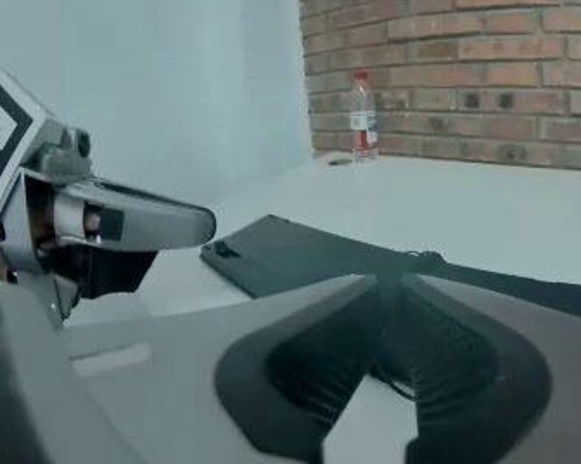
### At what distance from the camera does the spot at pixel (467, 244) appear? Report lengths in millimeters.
273mm.

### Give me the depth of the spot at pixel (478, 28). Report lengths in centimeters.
33.0cm.

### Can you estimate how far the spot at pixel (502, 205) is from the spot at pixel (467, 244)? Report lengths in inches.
5.0in.

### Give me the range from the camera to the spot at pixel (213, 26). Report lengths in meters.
0.622m.

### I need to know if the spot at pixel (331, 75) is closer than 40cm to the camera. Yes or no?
No.

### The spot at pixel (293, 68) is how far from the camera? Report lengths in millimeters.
701mm.

